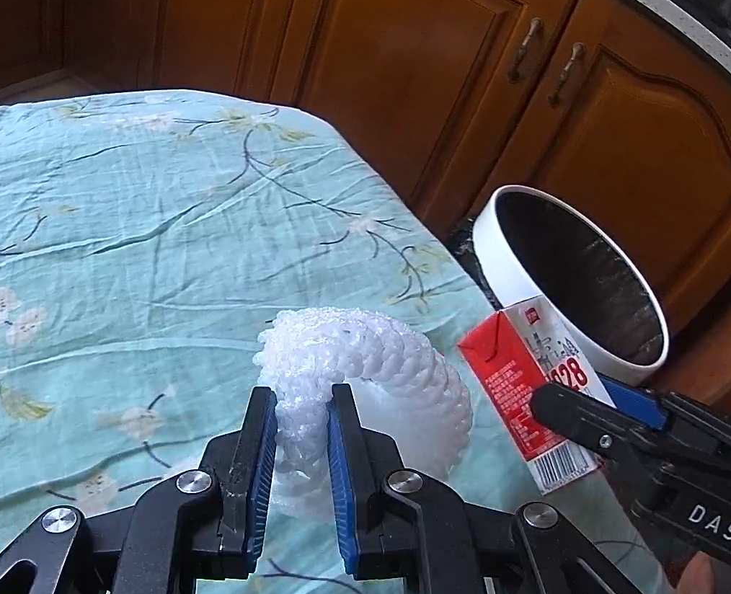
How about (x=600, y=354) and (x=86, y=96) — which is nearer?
(x=600, y=354)

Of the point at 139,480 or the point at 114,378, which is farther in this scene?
the point at 114,378

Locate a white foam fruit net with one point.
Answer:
[375,382]

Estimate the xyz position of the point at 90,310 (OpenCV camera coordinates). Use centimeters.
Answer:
(-13.7, 0.7, 19.2)

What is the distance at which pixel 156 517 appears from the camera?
2.43 inches

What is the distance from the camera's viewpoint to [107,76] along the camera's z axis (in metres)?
1.024

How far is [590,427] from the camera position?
0.155 m

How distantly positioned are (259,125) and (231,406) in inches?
9.99

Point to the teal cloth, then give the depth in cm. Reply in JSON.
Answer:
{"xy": [29, 259], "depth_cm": 19.4}

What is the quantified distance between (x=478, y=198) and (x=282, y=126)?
46.5 cm

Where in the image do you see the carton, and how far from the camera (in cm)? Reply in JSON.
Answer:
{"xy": [527, 382], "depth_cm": 19.0}

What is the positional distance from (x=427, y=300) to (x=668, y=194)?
1.774ft

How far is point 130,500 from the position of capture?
145 millimetres

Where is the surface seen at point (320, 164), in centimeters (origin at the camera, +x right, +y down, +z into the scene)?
(-3.4, -10.4, 33.8)

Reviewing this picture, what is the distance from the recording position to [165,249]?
0.238 m

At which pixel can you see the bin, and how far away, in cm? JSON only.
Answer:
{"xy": [505, 245], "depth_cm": 29.2}

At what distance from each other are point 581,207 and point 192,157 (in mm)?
593

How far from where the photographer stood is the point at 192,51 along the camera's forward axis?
33.29 inches

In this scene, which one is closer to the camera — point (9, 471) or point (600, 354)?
point (9, 471)

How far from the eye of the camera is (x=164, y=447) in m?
0.166

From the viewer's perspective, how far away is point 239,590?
140mm
